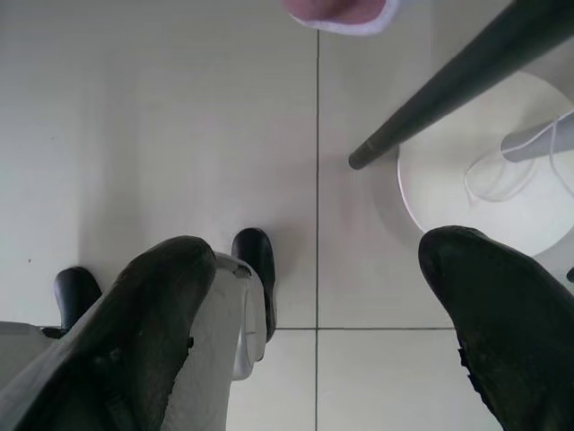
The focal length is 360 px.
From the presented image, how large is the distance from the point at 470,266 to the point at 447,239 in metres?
0.010

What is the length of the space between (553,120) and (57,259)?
31.47 inches

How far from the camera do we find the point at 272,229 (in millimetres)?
612

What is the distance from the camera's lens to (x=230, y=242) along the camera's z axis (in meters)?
0.609

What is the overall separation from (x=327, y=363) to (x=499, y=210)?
1.198ft

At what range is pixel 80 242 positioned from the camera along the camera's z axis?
1.998ft

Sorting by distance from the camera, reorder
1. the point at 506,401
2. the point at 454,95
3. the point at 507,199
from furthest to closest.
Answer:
1. the point at 507,199
2. the point at 454,95
3. the point at 506,401

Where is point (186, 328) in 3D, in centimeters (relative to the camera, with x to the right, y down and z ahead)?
(-2.3, 2.7, 8.3)

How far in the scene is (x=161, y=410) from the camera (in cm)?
7.1

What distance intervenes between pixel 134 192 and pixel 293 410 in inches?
17.92

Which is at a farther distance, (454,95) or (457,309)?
(454,95)

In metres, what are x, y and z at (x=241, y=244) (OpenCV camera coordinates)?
(-0.074, 0.053, 0.588)

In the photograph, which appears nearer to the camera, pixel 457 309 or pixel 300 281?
pixel 457 309

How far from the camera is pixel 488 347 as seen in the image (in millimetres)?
73

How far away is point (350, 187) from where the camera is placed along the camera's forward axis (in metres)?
0.615

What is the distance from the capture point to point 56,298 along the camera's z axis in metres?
0.593

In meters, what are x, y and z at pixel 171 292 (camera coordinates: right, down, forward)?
(-0.024, 0.017, 0.075)

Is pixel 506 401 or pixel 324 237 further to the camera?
pixel 324 237

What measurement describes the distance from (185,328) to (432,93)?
0.585 feet

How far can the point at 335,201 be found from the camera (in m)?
0.617

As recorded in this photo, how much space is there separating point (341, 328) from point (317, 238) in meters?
0.158

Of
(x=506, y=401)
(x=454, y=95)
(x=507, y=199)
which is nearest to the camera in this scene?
(x=506, y=401)

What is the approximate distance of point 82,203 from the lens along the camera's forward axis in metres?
0.613
